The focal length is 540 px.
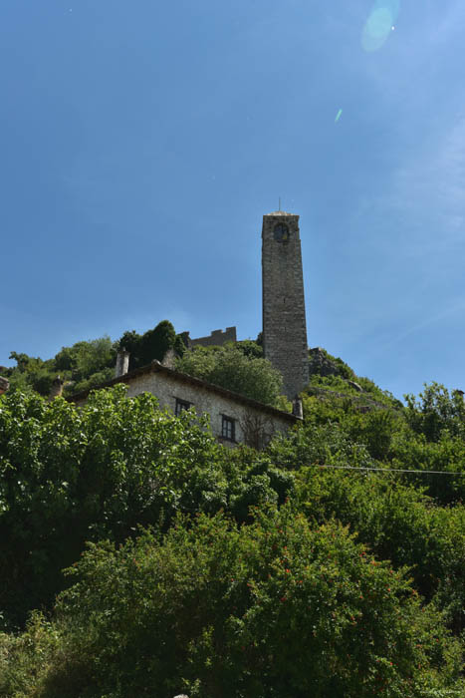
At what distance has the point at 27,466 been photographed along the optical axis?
1307 centimetres

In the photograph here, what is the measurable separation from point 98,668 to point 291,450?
522 inches

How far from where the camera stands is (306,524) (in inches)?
414

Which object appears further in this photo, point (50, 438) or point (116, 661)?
point (50, 438)

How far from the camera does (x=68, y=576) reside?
513 inches

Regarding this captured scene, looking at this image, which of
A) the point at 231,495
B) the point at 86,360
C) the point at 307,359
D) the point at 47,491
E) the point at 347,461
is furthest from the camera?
the point at 86,360

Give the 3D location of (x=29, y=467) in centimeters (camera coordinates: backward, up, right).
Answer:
(-1314, -289, -498)

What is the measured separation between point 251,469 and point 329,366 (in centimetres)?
3434

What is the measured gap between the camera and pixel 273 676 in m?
8.45

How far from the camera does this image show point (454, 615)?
12094 mm

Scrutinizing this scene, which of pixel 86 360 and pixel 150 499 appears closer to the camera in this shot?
pixel 150 499

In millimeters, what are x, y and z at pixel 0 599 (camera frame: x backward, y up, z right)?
(-12680, -5921, -5486)

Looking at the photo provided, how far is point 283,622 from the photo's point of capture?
318 inches

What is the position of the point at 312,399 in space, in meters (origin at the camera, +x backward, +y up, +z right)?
(-33.81, -3.17, 5.02)

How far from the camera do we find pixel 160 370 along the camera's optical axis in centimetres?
2173

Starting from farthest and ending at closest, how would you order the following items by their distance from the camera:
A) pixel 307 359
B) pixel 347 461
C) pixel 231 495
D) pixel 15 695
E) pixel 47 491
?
1. pixel 307 359
2. pixel 347 461
3. pixel 231 495
4. pixel 47 491
5. pixel 15 695

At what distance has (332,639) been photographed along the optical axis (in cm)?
797

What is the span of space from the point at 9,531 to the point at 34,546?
0.74m

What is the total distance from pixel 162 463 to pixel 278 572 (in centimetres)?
720

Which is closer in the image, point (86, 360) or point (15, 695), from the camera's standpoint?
point (15, 695)

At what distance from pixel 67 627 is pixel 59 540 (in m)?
3.41

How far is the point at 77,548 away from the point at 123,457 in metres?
2.52

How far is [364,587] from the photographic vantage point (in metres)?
8.59
